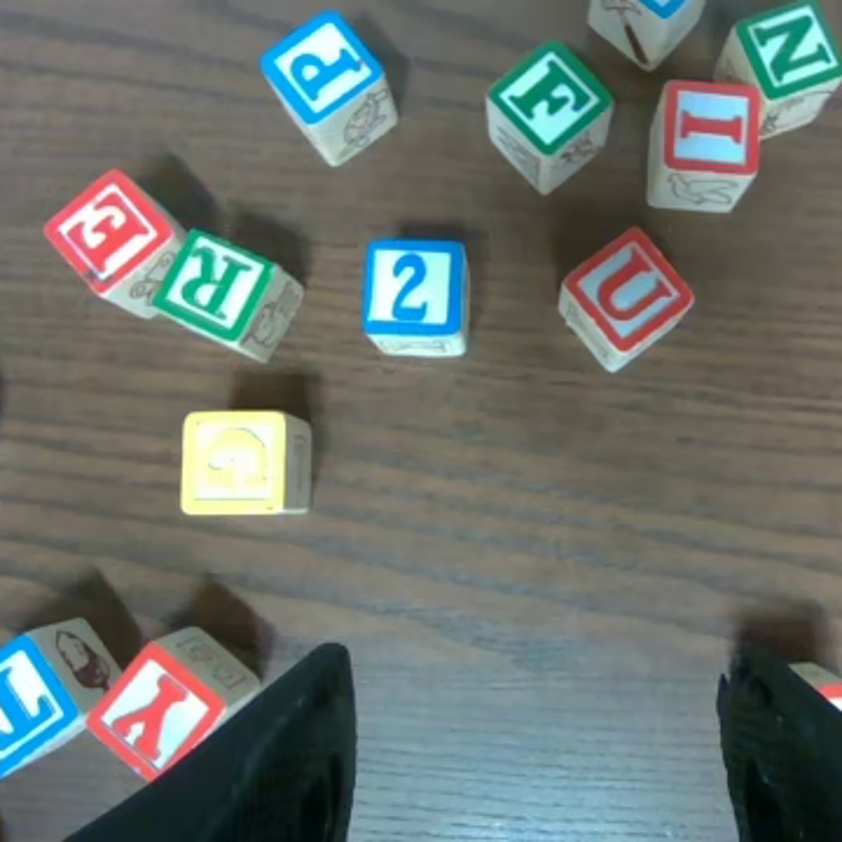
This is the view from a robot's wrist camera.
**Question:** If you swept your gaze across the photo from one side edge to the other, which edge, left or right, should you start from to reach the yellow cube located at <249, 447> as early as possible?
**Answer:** Left.

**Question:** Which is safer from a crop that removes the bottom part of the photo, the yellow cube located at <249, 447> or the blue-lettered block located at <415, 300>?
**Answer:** The blue-lettered block.

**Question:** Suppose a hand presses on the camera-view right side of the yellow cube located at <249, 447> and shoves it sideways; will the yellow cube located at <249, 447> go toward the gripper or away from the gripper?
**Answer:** Away from the gripper.

